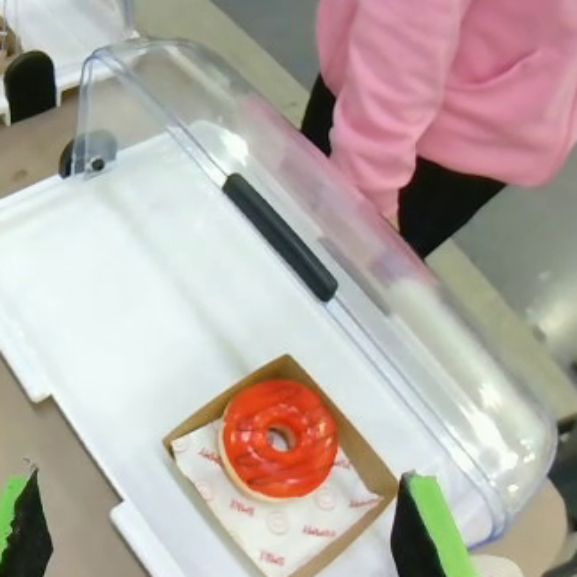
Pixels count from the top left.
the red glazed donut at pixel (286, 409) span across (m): 0.087
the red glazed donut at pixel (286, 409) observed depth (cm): 47.9
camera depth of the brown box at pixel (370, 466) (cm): 48.4
